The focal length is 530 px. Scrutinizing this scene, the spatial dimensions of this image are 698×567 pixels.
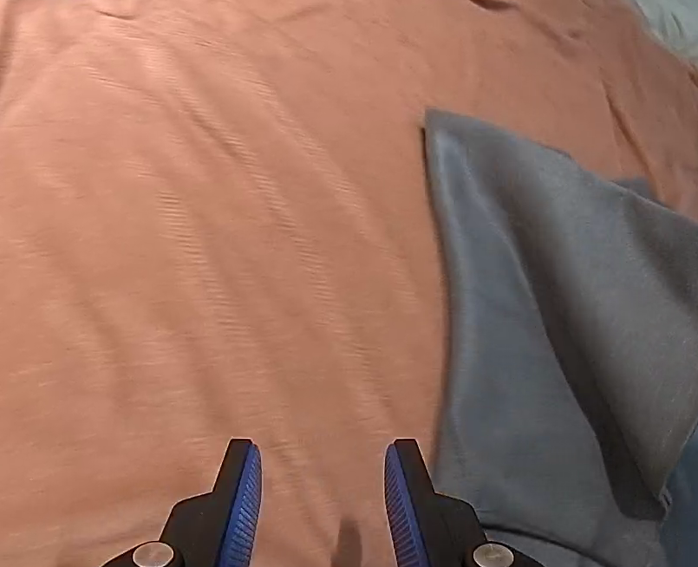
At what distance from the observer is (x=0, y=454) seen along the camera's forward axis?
13.2 centimetres

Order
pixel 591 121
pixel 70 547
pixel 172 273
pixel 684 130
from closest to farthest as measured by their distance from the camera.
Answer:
pixel 70 547 → pixel 172 273 → pixel 591 121 → pixel 684 130

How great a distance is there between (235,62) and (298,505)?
0.710 ft

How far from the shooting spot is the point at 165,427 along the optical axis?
0.527ft

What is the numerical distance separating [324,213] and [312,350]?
0.217 feet

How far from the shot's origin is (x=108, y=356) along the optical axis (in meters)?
0.164

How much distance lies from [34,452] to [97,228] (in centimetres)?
8.7

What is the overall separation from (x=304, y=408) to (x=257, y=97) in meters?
0.156

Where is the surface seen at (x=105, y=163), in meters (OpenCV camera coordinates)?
(-0.099, -0.051, 0.200)

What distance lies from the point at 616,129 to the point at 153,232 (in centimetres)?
40.4

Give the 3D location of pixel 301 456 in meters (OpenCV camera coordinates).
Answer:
(-0.016, 0.059, 0.176)

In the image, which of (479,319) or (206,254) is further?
(479,319)

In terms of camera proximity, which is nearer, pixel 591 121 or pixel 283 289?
pixel 283 289

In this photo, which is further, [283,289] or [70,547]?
[283,289]

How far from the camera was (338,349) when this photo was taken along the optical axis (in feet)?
0.666

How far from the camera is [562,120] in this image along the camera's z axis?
14.99 inches

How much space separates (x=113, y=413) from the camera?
0.511 ft

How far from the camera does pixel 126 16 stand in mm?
247

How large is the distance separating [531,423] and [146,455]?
0.158 metres

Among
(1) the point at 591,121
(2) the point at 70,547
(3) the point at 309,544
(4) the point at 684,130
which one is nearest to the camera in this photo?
(2) the point at 70,547

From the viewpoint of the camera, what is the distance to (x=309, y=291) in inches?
8.30

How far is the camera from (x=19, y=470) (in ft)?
0.436

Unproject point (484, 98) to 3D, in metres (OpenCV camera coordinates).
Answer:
(0.093, -0.127, 0.344)
